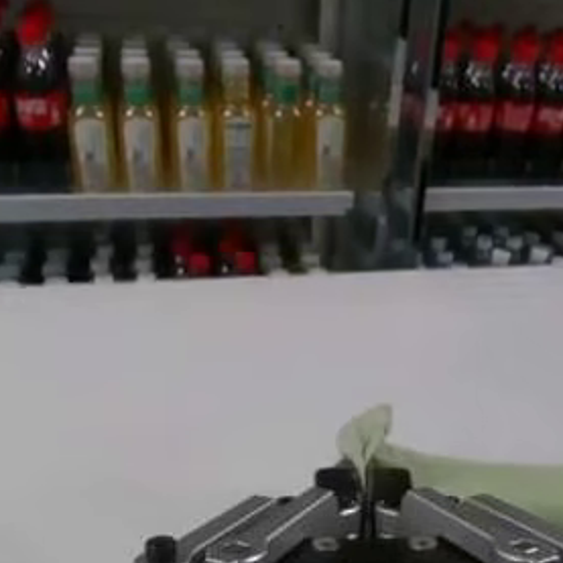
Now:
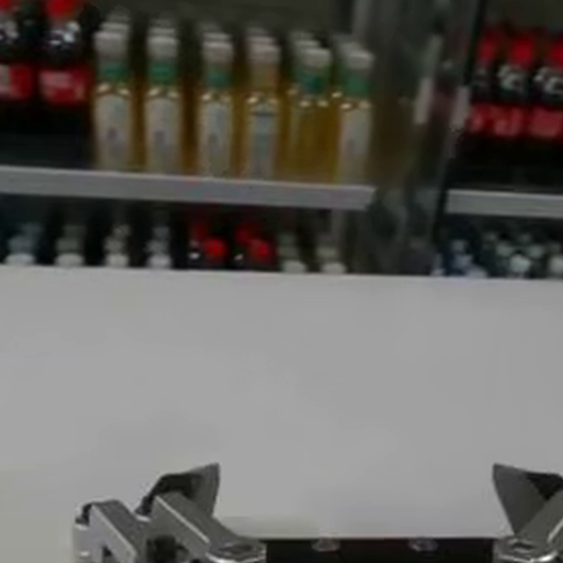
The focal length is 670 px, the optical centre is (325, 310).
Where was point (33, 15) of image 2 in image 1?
[4, 44]
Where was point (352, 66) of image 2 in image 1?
[323, 73]
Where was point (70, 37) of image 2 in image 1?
[42, 63]
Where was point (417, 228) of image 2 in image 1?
[398, 230]
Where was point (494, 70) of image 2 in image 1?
[462, 68]
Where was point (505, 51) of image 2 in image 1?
[470, 50]
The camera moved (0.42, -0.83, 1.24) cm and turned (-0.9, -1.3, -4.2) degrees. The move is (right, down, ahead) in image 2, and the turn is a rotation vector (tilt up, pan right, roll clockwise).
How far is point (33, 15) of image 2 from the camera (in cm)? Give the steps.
Same point in image 1: (4, 44)
Lens distortion: small
With the camera's turn undone = (4, 44) rotated by (0.9, 1.3, 4.2) degrees = (41, 12)
Parallax in x = 41 - 33 = 8 px, too small to triangulate
Depth by eye: about 86.7 cm
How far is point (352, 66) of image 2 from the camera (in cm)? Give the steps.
Same point in image 1: (323, 73)
Lens distortion: small
With the camera's turn undone = (323, 73) rotated by (0.9, 1.3, 4.2) degrees = (356, 62)
Parallax in x = 356 - 352 = 4 px, too small to triangulate
Depth by eye: about 94.4 cm
